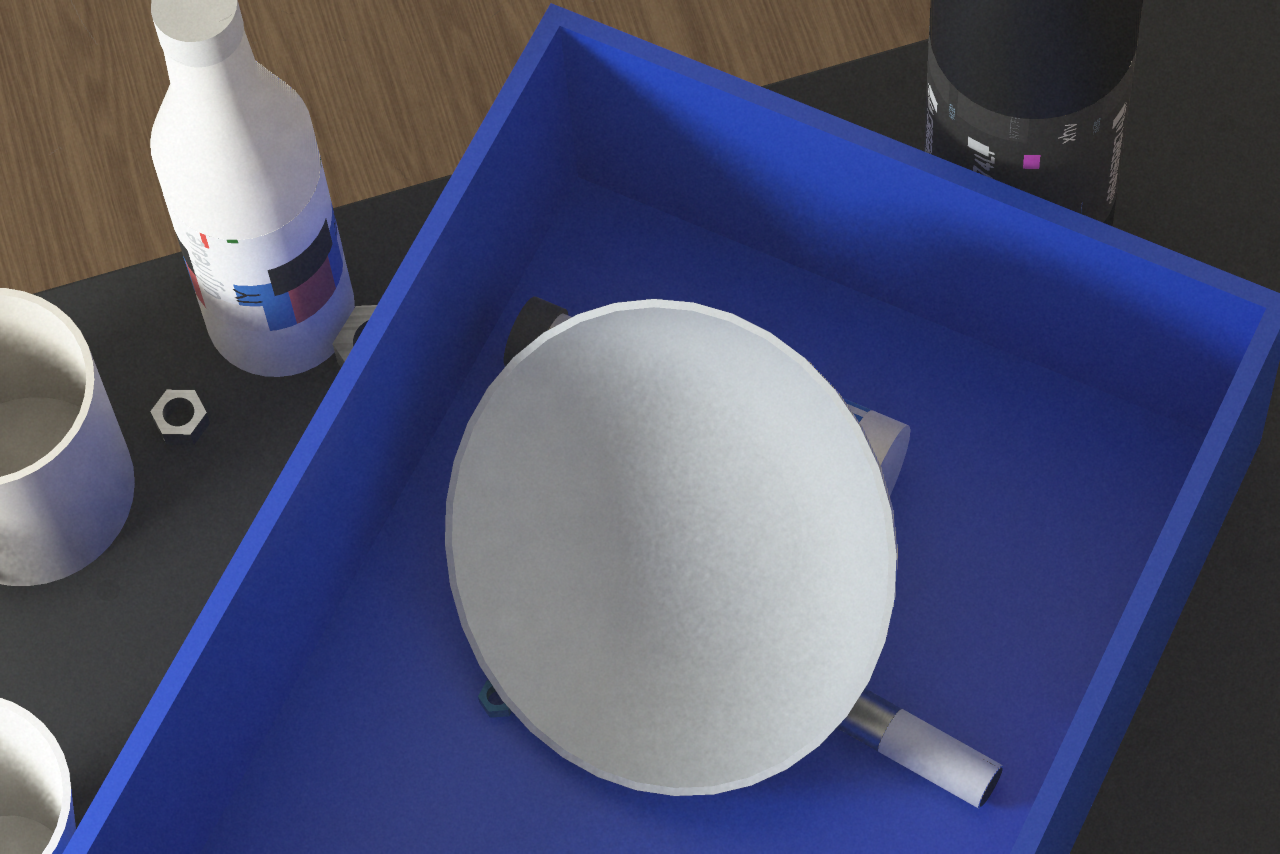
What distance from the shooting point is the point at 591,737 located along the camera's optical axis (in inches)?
57.45

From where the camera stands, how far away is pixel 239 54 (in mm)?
1362

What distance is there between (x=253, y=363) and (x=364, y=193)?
1.005m

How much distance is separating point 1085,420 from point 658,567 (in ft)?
0.591

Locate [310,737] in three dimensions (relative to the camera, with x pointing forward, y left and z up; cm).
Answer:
(147.1, 12.5, -11.7)

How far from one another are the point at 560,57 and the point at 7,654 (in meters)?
0.312

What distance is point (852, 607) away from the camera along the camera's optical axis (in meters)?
1.427

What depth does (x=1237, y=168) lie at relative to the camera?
61.45 inches

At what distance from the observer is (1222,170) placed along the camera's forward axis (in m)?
1.561

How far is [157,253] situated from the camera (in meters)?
2.516

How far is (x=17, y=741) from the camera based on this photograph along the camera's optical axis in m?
1.406

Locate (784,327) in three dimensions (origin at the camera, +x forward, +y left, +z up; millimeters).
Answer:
(1536, -57, 39)

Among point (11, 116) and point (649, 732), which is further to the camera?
point (11, 116)

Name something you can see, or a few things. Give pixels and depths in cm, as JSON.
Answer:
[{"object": "bottle", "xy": [247, 195], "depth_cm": 141.2}, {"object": "nut", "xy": [174, 404], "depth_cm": 153.1}]

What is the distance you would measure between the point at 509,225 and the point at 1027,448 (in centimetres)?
21.9

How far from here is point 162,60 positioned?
2.579 metres

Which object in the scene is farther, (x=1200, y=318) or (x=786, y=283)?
(x=786, y=283)

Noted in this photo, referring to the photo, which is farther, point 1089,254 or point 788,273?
point 788,273
